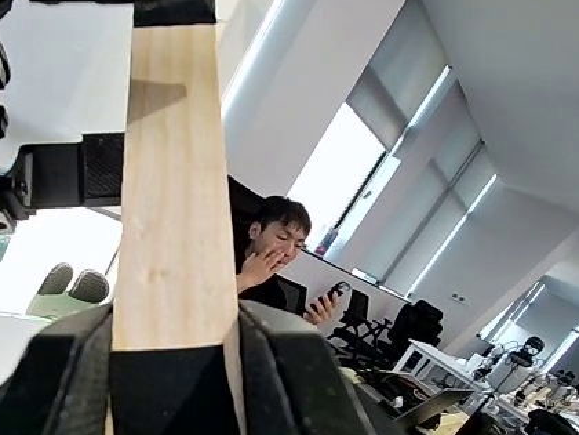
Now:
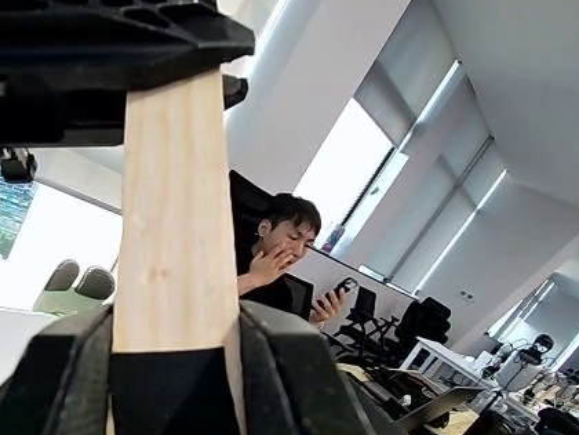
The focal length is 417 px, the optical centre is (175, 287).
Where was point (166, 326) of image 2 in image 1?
moved
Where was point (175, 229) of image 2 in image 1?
moved
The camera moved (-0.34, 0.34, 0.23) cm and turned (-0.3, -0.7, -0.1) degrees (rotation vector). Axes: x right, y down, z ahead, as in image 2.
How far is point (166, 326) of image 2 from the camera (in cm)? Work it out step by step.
Match in image 1: it moved, so can't triangulate
Estimated depth ≈ 9.7 cm
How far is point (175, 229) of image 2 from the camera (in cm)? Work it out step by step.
Match in image 1: it moved, so can't triangulate
Estimated depth ≈ 10.6 cm
